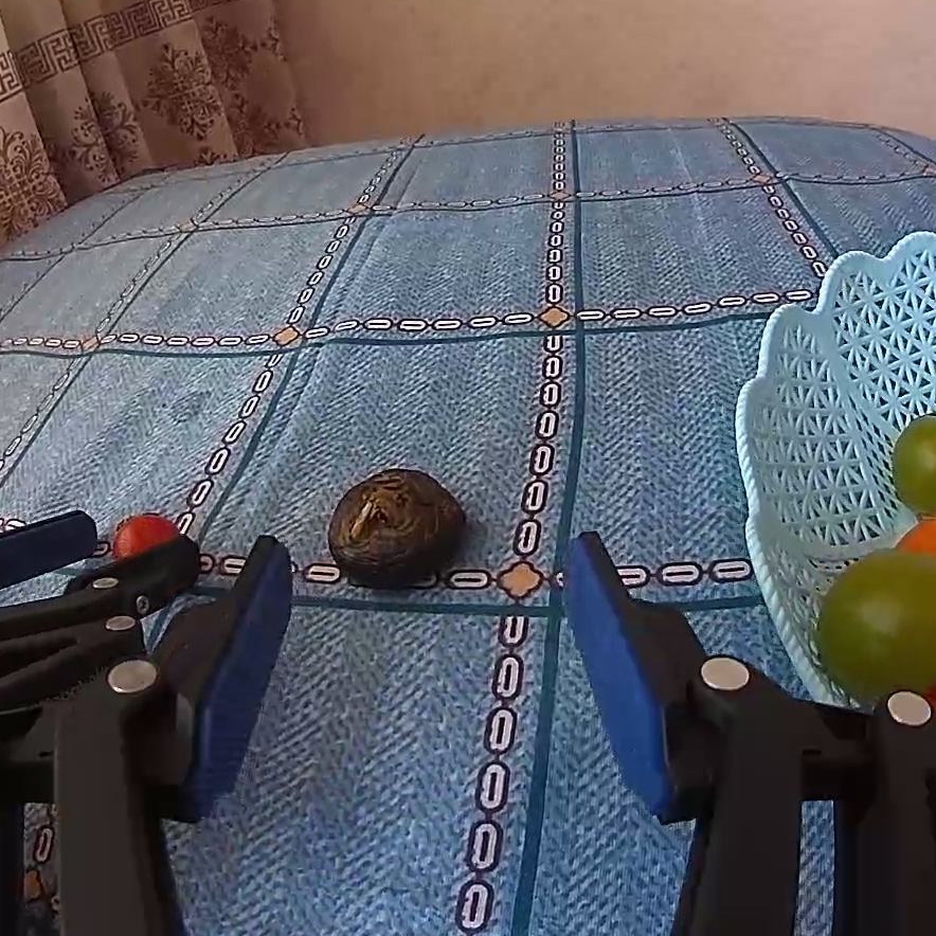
[request] Suppose something hits the tomato at <141, 532> on the side next to the dark brown wrinkled fruit at <393, 532>. Does the tomato at <141, 532> move right or left in the image?
1) right 2) left
[reply] 2
[request] If the tomato at <141, 532> were shoved to the right across the picture, would it head toward the edge or the middle?
1) the middle 2) the edge
[reply] 1
